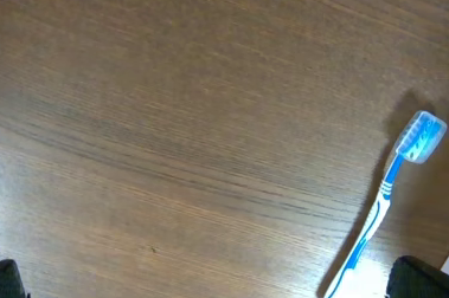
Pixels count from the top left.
(1) What is the Euclidean distance from the gripper fingertips to the blue toothbrush (cm)? Use a full sentence.
Solution: The gap between the jaw tips and the blue toothbrush is about 24.1cm.
